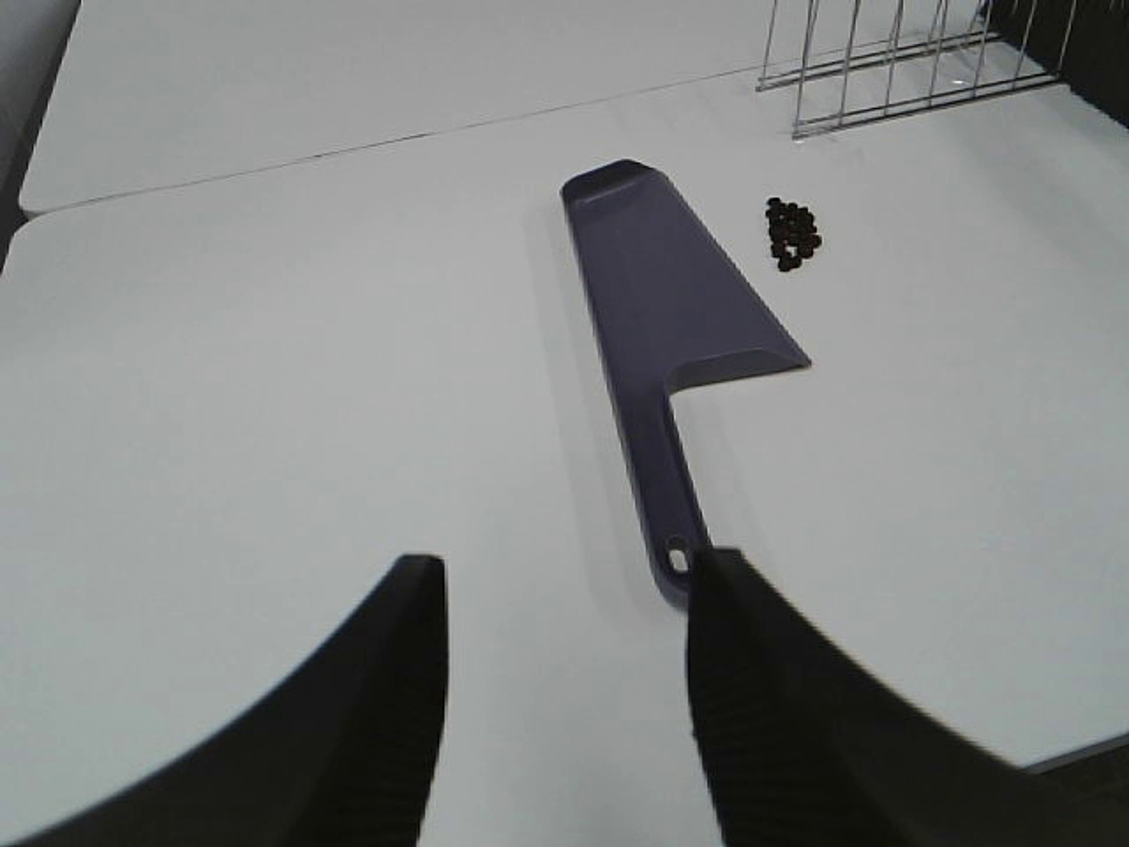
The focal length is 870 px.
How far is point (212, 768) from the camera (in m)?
0.069
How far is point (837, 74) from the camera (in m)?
0.709
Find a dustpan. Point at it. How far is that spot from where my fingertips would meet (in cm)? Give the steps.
Where the fingertips would meet: pixel (560, 614), depth ~ 12.1 cm
Dustpan: pixel (671, 318), depth ~ 52.5 cm
Forward = object depth - fingertip depth = 52.5 - 12.1 = 40.4 cm
Right of the fingertips ~ 6.6 cm
Down from the fingertips ~ -7.2 cm
Distance = sqrt(forward**2 + right**2 + down**2) = sqrt(40.4**2 + 6.6**2 + (-7.2)**2) = 41.6 cm
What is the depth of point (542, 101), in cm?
72.2
